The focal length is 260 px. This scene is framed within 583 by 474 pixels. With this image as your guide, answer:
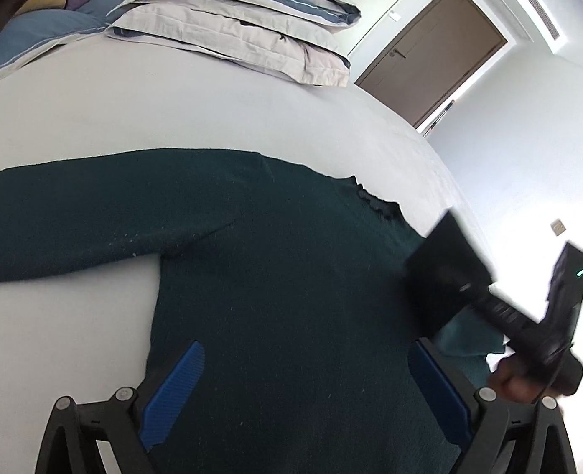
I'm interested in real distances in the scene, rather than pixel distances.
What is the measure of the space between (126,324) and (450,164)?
9.532 ft

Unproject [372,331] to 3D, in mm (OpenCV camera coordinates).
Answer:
(83, 96, 244)

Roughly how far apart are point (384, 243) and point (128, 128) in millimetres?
381

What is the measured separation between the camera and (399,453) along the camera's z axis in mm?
164

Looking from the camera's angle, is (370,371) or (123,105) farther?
(123,105)

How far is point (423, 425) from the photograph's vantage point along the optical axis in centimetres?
19.5

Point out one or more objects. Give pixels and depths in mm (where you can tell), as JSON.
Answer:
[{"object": "dark green sweater", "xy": [263, 269], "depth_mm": 230}, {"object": "brown door", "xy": [435, 52]}]

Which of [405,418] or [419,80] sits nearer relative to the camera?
[405,418]

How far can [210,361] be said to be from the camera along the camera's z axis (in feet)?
0.53

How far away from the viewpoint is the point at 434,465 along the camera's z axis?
0.535ft

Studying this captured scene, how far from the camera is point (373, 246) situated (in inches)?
13.07

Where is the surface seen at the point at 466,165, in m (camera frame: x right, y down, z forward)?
(1.705, -0.763, 2.076)

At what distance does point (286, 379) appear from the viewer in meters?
0.17

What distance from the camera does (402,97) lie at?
279.2cm

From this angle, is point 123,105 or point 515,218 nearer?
point 123,105

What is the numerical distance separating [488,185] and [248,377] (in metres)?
2.45

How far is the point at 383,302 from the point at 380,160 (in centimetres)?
42.5

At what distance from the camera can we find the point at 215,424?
0.433 feet
